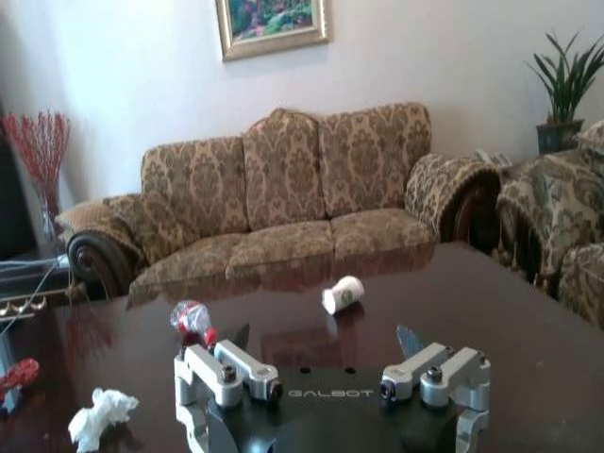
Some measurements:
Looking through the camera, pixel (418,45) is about 2.28 m away.
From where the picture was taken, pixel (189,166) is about 2.17 m away.
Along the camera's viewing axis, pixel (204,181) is 2.16 m out.
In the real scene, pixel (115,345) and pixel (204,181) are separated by 1.43 m, point to point.
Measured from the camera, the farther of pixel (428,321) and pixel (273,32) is pixel (273,32).
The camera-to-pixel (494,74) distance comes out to 2.28 m.
